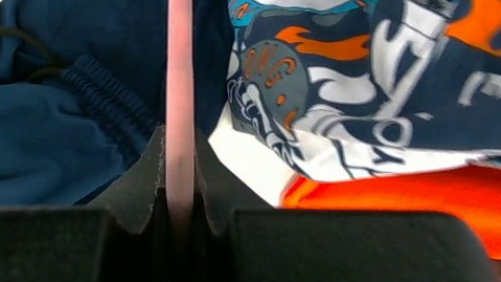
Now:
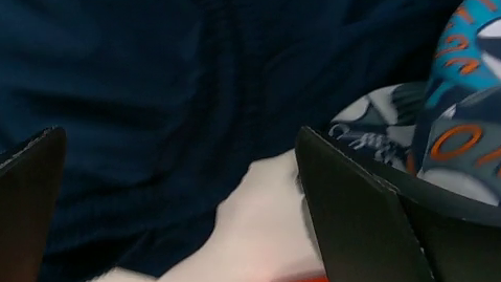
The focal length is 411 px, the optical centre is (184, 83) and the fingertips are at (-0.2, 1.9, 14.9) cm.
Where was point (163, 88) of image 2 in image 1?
[107, 167]
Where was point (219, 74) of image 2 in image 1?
[128, 135]
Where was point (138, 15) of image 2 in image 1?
[65, 141]
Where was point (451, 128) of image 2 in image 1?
[246, 56]
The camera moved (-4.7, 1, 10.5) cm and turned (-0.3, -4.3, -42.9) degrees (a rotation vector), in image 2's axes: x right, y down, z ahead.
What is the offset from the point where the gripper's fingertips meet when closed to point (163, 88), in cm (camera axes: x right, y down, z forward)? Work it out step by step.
Same point in image 1: (107, 167)
Lens distortion: small
Without the rotation = (107, 167) rotated by (0.3, 4.3, 42.9) degrees = (101, 101)
Shift in x = 101 - 163 = -62 px
Pixels from centre = 101 - 184 = -83 px
Depth = (focal length × move right - pixels from centre × move ahead) / shift = (411 × (-4.7) - (-83) × 10.5) / (-62) = (-1931.7 - (-871.5)) / (-62) = -1060.2 / (-62) = 17.1 cm
Right of the camera = (x - centre x) × depth / focal length = (163 - 184) × 17.1 / 411 = -0.9 cm
Down from the camera = (y - centre y) × depth / focal length = (88 - 83) × 17.1 / 411 = 0.2 cm
Offset = (right, down, depth) - fingertips = (-0.9, 0.2, 17.1) - (-0.2, 1.9, 14.9) = (-0.7, -1.7, 2.2) cm
Between the fingers? no
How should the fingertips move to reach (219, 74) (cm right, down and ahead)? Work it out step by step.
Same point in image 1: (128, 135)
Lens distortion: small
Without the rotation = (128, 135) rotated by (0.3, 4.3, 42.9) degrees = (137, 92)
Shift in x = 137 - 219 = -82 px
Pixels from centre = 137 - 184 = -47 px
Depth = (focal length × move right - pixels from centre × move ahead) / shift = (411 × (-4.7) - (-47) × 10.5) / (-82) = (-1931.7 - (-493.5)) / (-82) = -1438.2 / (-82) = 17.5 cm
Right of the camera = (x - centre x) × depth / focal length = (219 - 184) × 17.5 / 411 = 1.5 cm
Down from the camera = (y - centre y) × depth / focal length = (74 - 83) × 17.5 / 411 = -0.4 cm
Offset = (right, down, depth) - fingertips = (1.5, -0.4, 17.5) - (-0.2, 1.9, 14.9) = (1.7, -2.3, 2.6) cm
Between the fingers? no
